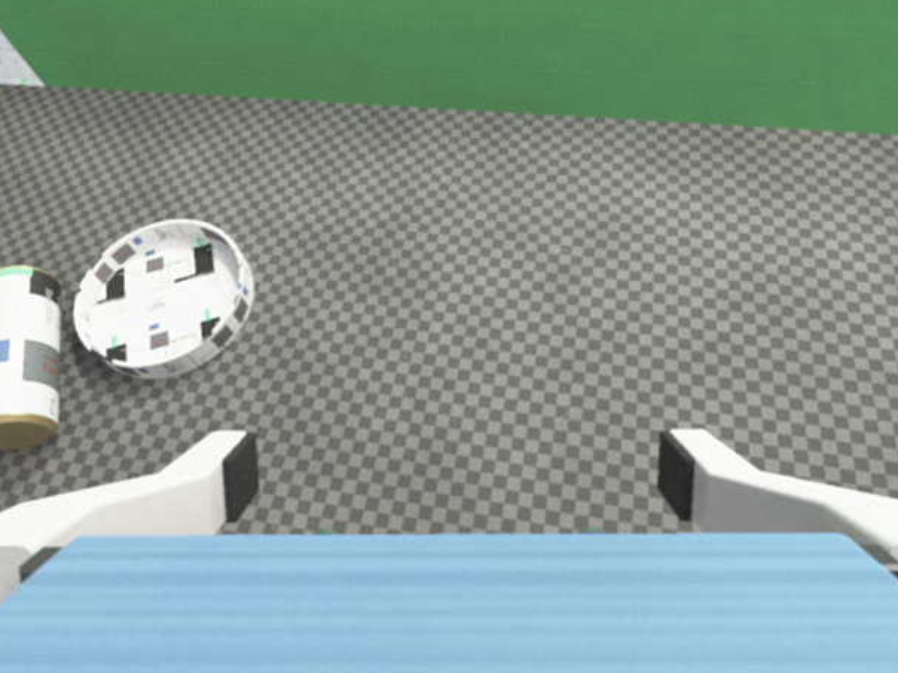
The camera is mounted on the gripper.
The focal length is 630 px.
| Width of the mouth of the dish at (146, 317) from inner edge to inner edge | 13.0 cm |
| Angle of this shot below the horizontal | 62° |
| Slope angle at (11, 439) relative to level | 90° |
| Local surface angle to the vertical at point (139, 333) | 90° |
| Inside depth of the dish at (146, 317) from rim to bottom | 2.1 cm |
